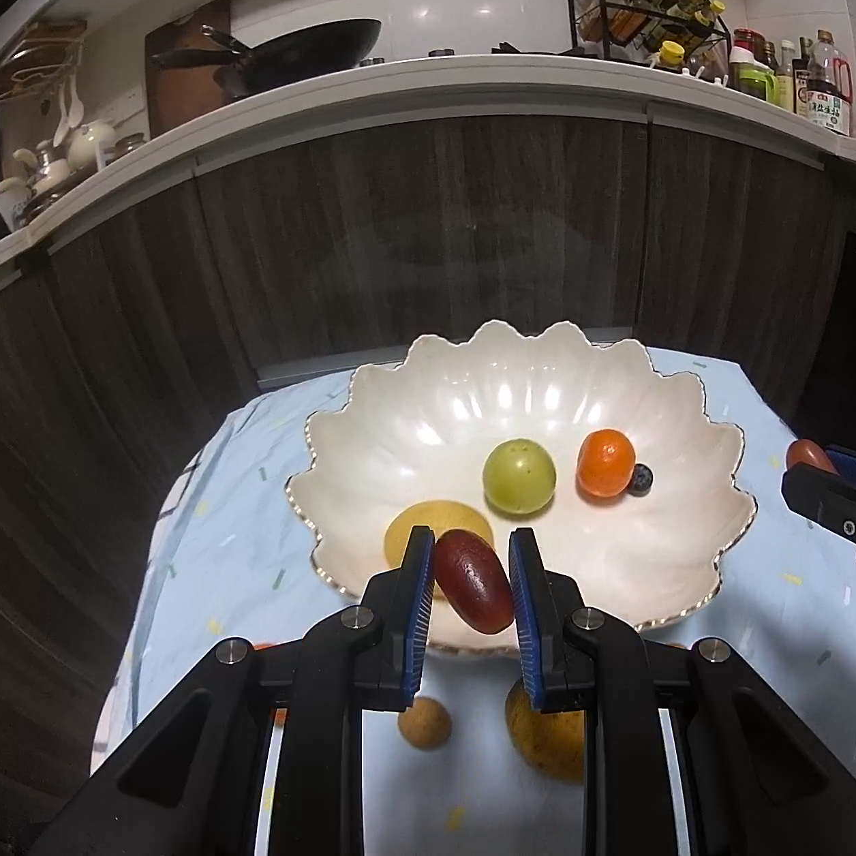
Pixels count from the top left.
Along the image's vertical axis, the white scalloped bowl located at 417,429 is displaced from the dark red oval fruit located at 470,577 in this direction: up.
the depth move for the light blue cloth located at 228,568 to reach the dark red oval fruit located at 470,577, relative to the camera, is closer
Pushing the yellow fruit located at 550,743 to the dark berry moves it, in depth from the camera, farther
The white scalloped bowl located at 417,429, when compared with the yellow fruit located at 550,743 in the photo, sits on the left.
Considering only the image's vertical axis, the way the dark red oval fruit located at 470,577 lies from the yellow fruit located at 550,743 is up.
